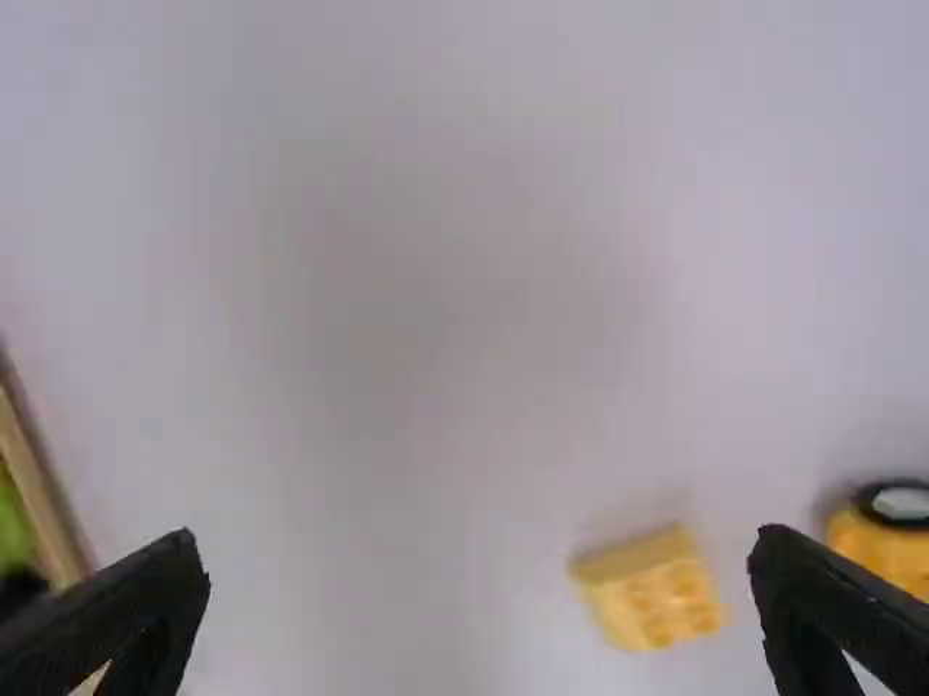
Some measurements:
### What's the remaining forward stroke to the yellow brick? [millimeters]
71 mm

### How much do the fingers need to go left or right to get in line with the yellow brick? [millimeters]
right by 60 mm

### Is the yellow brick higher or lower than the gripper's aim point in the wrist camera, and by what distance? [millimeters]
down by 87 mm

